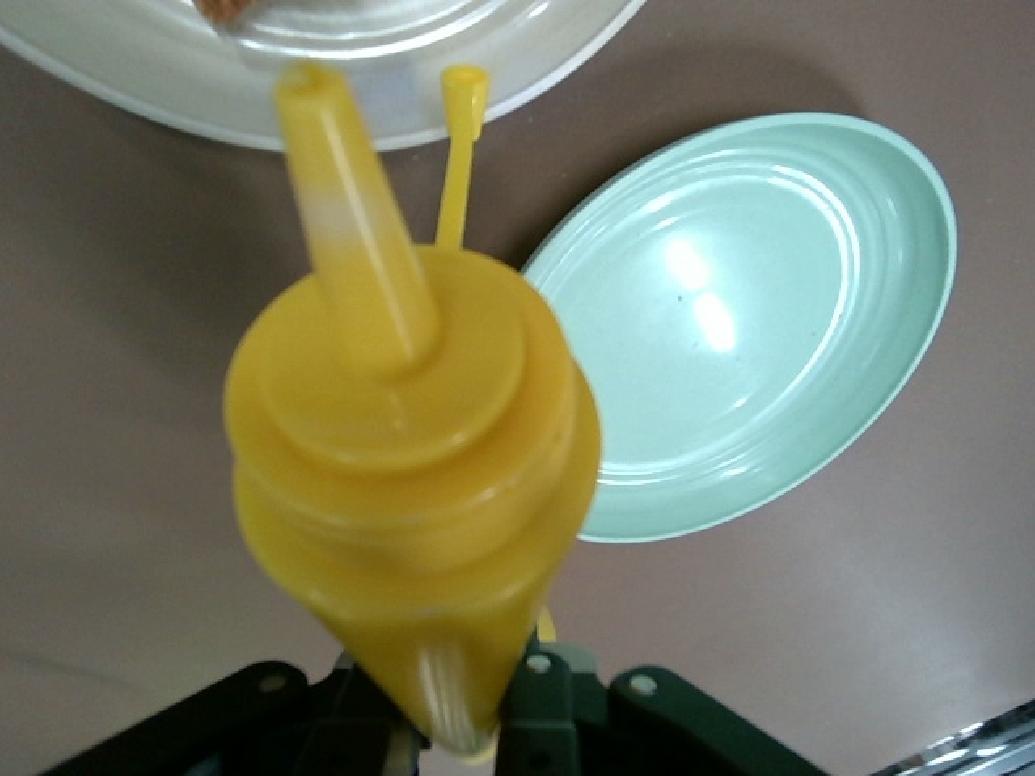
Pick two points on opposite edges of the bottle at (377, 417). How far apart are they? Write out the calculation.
Actual span: about 5.0 cm
Endpoints: (244, 537), (526, 283)
Span in pixels = sqrt((526 - 244)^2 + (537 - 283)^2) = 380 px
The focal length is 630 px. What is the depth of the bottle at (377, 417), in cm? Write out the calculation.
Depth = focal length * actual span / span in pixels = 630 * 5.0 / 380 = 8.3 cm
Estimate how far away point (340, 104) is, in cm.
8.9
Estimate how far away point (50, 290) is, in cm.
18.6
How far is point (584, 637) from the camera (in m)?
0.410
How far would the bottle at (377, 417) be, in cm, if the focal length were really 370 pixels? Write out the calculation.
Depth = focal length * actual span / span in pixels = 370 * 5.0 / 380 = 4.9 cm
